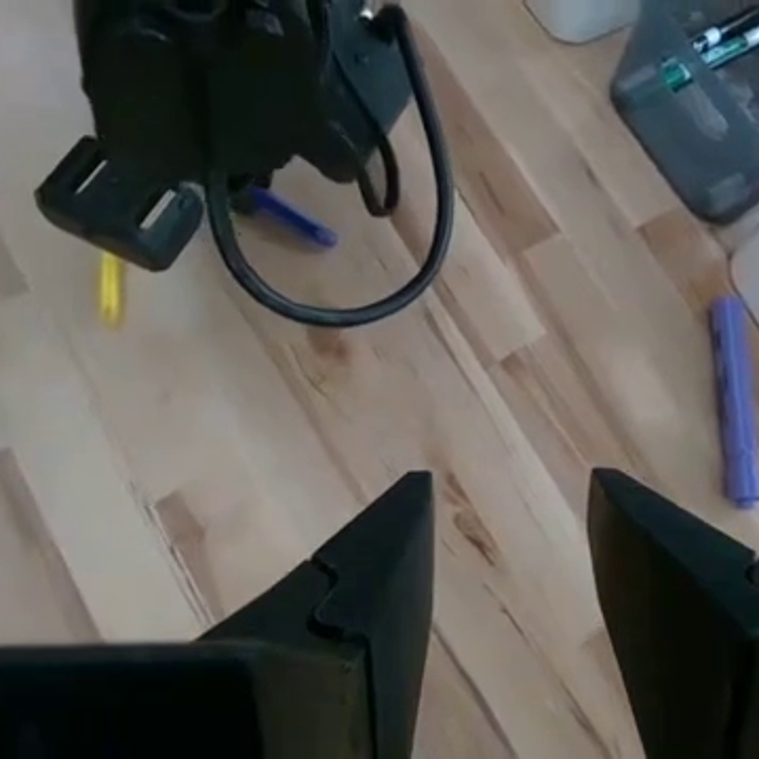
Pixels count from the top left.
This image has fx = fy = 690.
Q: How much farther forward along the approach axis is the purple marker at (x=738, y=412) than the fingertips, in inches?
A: approximately 10.0 inches
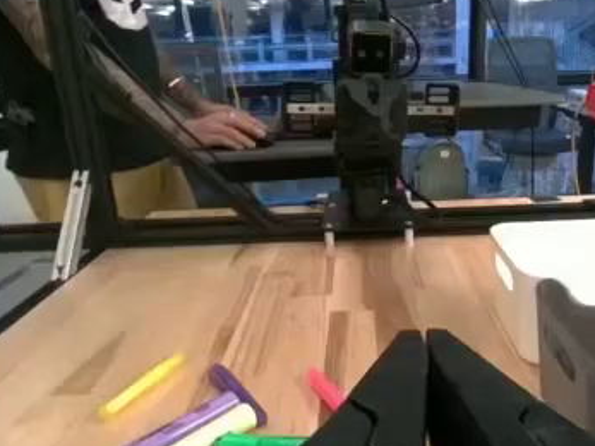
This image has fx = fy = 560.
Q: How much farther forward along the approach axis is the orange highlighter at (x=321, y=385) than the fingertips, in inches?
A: approximately 10.7 inches
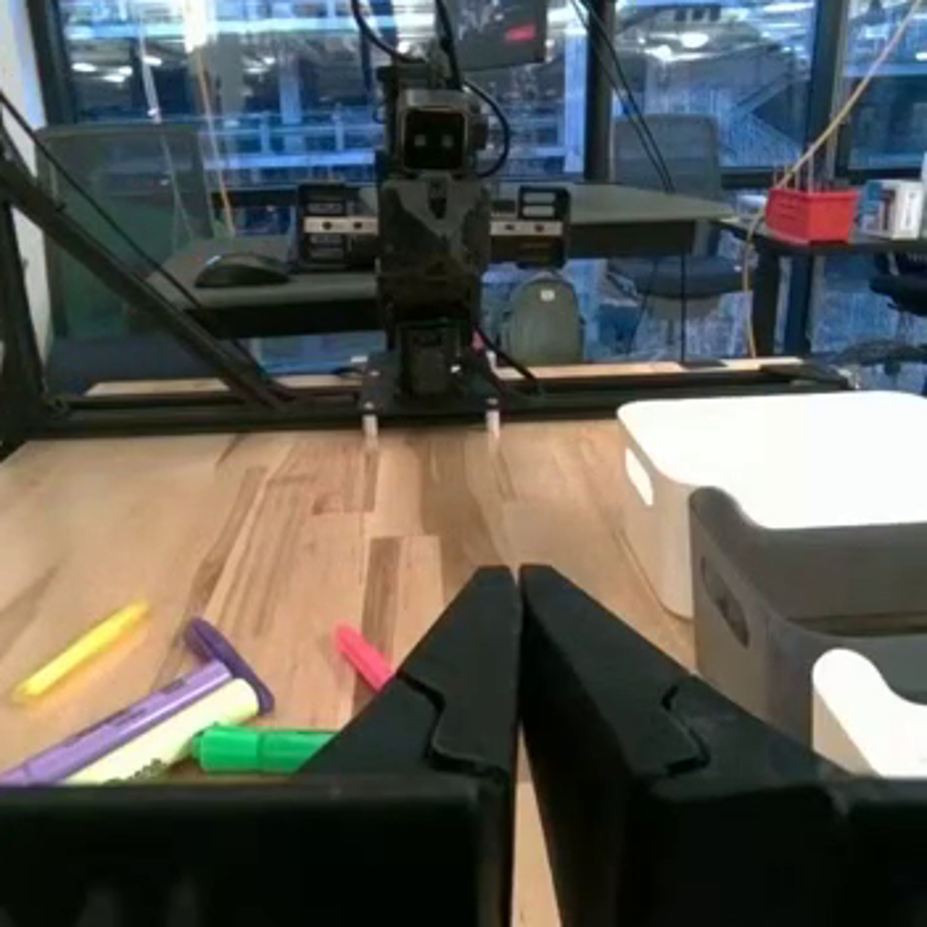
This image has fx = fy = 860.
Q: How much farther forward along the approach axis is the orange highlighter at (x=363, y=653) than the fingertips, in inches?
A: approximately 10.6 inches
